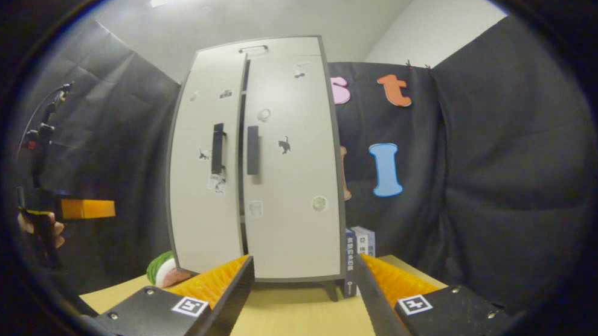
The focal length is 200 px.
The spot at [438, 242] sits 33.9 inches from the camera.
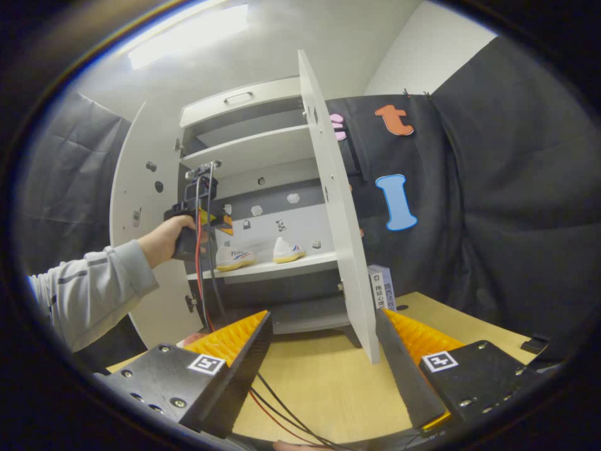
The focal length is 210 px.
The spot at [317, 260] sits 19.5 inches from the camera.
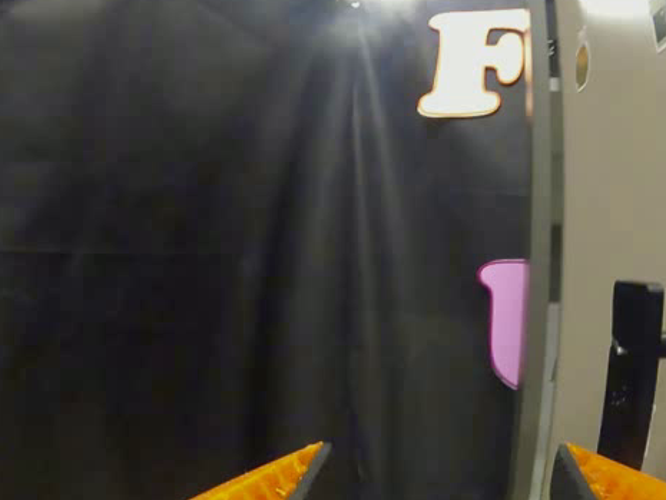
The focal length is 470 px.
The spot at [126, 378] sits 17.9 inches from the camera.
